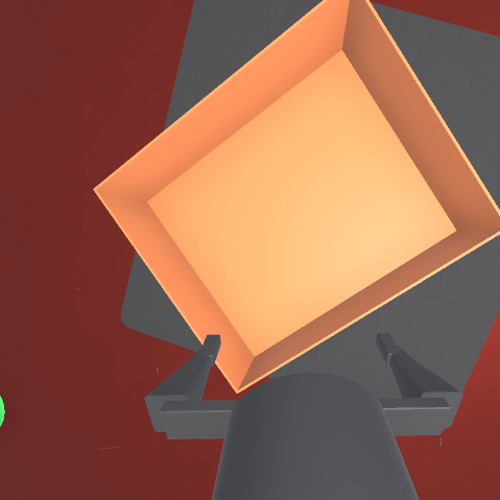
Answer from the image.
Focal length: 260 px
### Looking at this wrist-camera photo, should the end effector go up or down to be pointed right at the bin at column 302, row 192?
up

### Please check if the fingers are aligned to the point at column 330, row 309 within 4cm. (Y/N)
N

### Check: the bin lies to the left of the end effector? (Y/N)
N

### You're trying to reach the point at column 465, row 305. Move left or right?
right

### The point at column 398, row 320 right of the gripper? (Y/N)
Y

